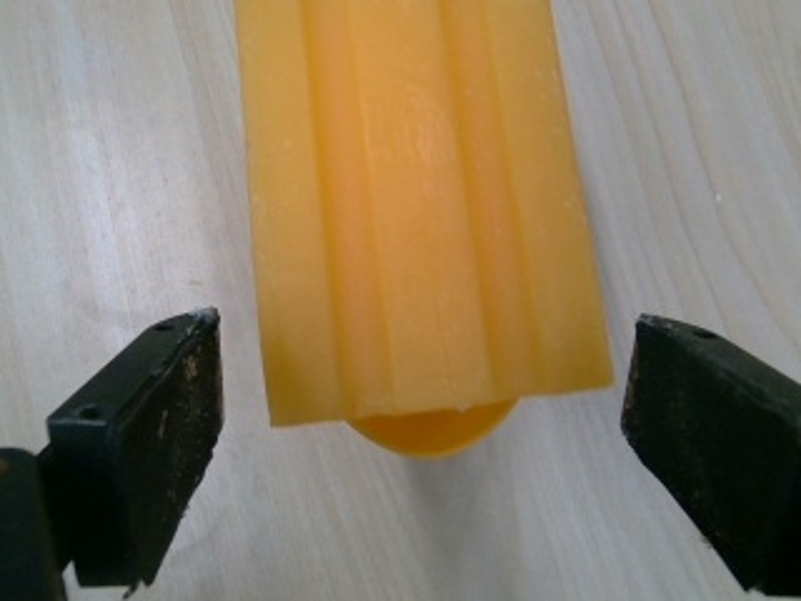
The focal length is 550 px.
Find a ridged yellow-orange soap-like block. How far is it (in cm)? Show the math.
Location: (426, 289)
Edge pixels: (251, 214), (578, 182)
Span in the image = √((578 − 251)² + (214 − 182)²) = 329 px
Actual span ≈ 6.9 cm
Depth = focal length × actual span / span in the image = 550 × 6.9 / 329 = 11.5 cm
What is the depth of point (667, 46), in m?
0.211
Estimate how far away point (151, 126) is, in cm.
20.6
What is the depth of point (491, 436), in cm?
19.3
